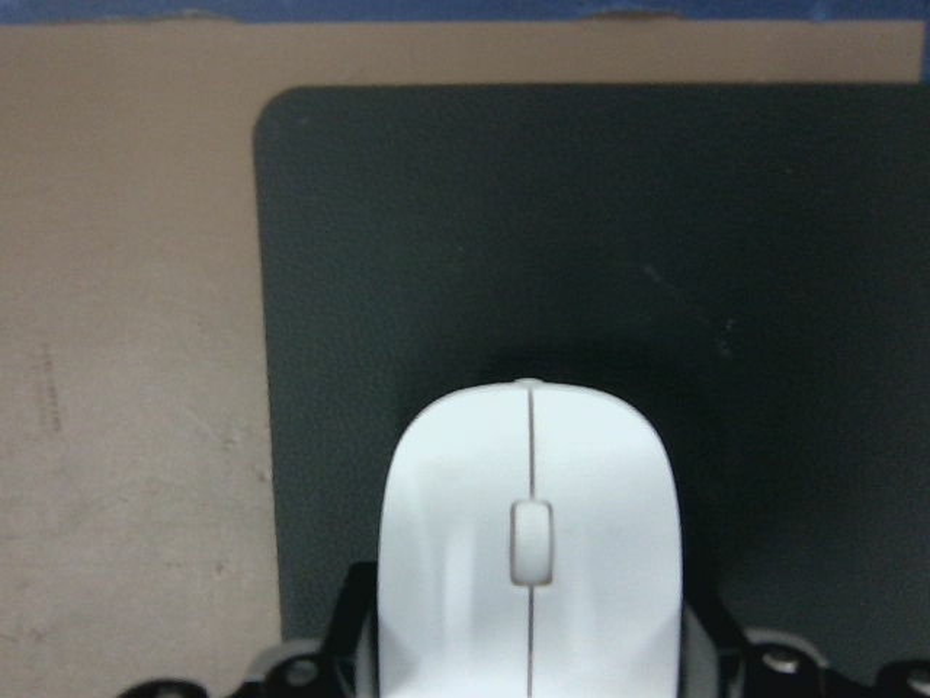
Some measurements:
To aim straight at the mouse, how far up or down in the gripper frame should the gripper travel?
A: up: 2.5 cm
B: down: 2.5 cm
A: up: 2.5 cm
